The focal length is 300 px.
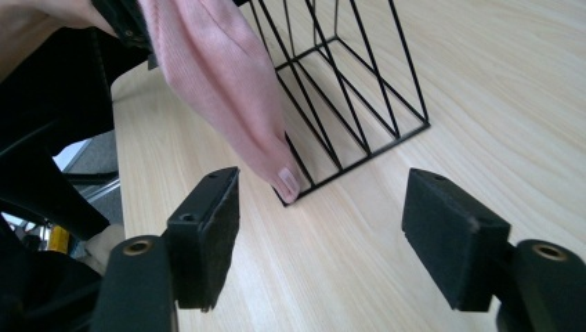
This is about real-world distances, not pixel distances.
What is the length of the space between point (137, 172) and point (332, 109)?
25.2 cm

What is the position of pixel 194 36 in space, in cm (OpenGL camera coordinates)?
(-6.1, 8.1, -18.7)

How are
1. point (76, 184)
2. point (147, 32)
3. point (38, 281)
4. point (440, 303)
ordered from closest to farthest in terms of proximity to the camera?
point (440, 303)
point (147, 32)
point (38, 281)
point (76, 184)

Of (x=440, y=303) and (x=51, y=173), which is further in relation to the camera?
(x=51, y=173)

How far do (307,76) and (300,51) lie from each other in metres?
0.056

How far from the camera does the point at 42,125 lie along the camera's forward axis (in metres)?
0.419

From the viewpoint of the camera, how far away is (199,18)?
0.609ft

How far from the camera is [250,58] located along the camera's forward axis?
200 mm

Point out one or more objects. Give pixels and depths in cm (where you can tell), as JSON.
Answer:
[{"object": "rack", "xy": [360, 104]}, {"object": "cloth", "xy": [221, 83], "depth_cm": 20.0}]

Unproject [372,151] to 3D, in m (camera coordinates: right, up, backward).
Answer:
(0.078, 0.014, -0.293)

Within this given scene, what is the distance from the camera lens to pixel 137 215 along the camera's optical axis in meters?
0.340

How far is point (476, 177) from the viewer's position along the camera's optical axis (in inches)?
9.89

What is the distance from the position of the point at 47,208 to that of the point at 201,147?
34.1 cm

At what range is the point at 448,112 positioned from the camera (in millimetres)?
292

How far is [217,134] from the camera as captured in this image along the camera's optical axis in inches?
14.55

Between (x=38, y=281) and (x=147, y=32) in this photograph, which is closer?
(x=147, y=32)

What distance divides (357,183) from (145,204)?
0.240 meters

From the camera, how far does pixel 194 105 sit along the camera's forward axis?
196 millimetres
